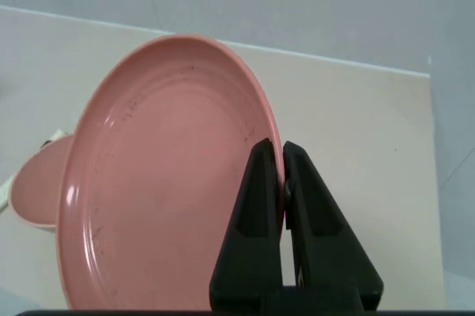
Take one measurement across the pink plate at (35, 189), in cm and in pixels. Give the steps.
Physical size ≈ 9.9 cm
Edge pixels: (29, 223), (44, 145)
Size in the image = √((44 - 29)² + (223 - 145)²) = 79 px
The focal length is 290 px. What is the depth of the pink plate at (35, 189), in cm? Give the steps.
Depth = focal length × physical size / size in the image = 290 × 9.9 / 79 = 36.3 cm
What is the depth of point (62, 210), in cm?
17.8
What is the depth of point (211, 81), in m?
0.151
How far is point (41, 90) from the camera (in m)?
0.575
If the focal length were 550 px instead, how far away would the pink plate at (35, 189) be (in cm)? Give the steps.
Depth = focal length × physical size / size in the image = 550 × 9.9 / 79 = 68.9 cm
